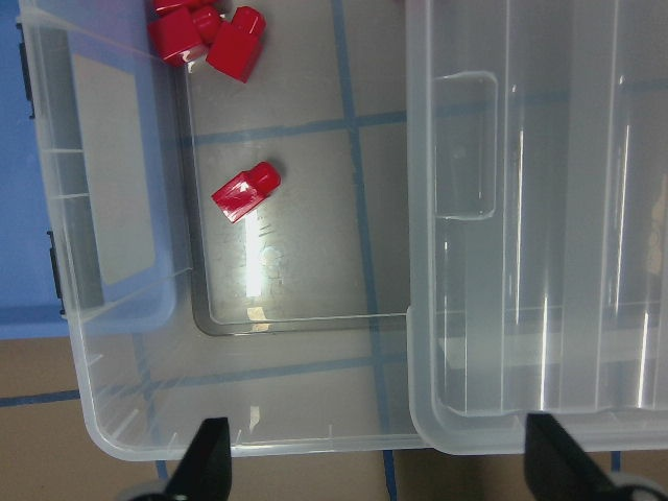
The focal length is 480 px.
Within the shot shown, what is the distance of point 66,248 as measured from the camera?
290 mm

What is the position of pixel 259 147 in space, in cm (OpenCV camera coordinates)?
(-7.1, -9.7, 44.7)

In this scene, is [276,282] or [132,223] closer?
[132,223]

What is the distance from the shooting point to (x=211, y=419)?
0.476ft

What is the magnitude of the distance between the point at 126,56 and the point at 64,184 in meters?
0.129

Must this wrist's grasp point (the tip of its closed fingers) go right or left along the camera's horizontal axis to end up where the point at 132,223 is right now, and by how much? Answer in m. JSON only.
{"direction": "left", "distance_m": 0.166}

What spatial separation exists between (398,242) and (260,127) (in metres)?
0.167

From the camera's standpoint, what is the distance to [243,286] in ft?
1.541

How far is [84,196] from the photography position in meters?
0.305

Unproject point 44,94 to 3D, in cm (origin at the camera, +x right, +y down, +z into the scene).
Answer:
(-16.8, -9.1, 27.7)

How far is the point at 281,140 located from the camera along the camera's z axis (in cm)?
44.6

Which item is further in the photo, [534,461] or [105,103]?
[105,103]

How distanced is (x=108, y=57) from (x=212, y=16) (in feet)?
0.332

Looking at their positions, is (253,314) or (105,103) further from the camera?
(253,314)

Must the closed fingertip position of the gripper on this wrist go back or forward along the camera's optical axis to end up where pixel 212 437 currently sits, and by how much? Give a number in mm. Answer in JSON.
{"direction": "back", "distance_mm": 28}

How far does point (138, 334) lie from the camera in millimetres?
362

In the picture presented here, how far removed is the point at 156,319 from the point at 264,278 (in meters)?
0.111

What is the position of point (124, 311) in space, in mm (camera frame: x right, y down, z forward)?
(-151, 42, 345)

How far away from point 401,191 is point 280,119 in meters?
0.130

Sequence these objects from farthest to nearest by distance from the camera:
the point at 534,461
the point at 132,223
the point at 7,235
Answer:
1. the point at 7,235
2. the point at 132,223
3. the point at 534,461

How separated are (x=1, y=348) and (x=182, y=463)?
1.540 ft

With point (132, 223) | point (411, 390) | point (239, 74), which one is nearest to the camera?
point (411, 390)

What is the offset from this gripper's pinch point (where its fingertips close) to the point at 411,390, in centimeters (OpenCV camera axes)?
(2.9, 1.9, 10.7)

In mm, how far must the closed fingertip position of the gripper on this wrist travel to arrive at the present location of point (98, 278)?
232

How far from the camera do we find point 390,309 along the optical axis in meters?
0.476

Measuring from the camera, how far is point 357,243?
18.28 inches

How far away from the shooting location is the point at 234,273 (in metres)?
0.467
